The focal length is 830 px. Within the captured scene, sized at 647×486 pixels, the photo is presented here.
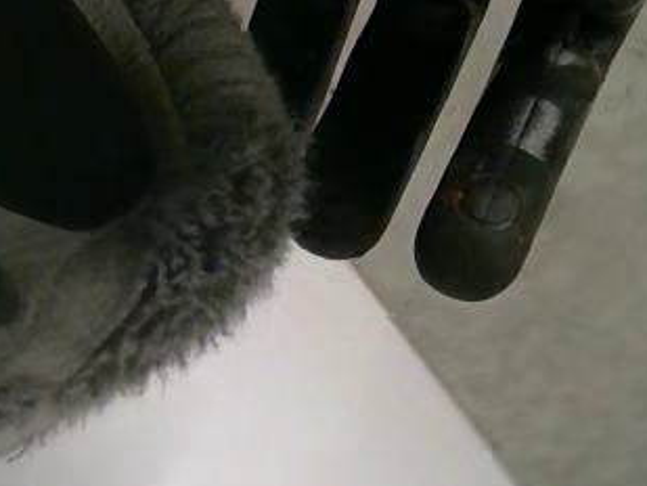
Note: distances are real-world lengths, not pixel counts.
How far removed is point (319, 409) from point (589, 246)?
284 millimetres

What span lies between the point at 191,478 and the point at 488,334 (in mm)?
399

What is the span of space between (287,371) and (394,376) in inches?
6.42

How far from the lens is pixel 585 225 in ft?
2.271

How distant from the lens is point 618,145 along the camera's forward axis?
673 millimetres

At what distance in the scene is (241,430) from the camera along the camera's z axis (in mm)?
452

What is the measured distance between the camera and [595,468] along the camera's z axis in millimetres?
728

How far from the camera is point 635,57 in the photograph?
2.152 ft

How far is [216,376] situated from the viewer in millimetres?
468

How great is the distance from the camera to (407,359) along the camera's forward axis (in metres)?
0.723

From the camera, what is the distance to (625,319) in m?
0.697

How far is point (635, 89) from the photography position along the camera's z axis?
662mm

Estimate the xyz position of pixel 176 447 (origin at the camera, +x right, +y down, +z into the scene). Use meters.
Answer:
(-0.072, 0.100, 0.397)

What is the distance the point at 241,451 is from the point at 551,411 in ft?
1.233

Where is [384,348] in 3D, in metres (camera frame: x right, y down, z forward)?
(0.049, 0.089, 0.700)

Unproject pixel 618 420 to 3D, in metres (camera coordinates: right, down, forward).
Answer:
(0.243, 0.148, 0.715)
